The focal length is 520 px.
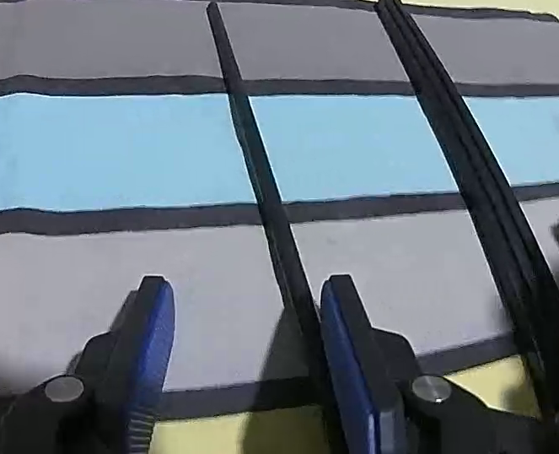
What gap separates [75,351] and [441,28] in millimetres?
198

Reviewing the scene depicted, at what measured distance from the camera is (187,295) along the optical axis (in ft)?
0.430

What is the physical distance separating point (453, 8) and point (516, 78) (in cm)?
4.9

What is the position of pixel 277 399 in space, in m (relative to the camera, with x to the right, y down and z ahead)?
(0.000, 0.043, 0.123)

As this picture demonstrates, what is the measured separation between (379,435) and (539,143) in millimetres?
157

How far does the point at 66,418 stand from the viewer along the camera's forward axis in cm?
7.4

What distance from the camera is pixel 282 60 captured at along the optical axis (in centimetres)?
18.2

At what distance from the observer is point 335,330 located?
0.107m

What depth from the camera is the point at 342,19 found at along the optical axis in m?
0.203

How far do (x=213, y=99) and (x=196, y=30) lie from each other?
1.39 inches

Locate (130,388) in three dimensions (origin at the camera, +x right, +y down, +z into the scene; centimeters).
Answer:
(-2.5, 2.8, 8.4)

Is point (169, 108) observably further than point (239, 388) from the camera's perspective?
Yes

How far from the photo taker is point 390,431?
0.078 metres

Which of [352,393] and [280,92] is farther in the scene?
[280,92]

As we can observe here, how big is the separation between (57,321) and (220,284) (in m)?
0.043

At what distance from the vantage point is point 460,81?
0.198 metres

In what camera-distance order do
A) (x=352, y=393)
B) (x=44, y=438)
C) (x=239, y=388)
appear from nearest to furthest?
1. (x=44, y=438)
2. (x=352, y=393)
3. (x=239, y=388)

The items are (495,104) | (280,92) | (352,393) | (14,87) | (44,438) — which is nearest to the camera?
(44,438)

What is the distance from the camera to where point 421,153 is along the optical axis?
0.569ft

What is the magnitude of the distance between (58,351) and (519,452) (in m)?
0.102

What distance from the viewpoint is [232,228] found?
14.4 centimetres

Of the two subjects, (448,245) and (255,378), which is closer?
(255,378)

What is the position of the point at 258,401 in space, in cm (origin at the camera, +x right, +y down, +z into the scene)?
(-0.5, 4.3, 12.2)
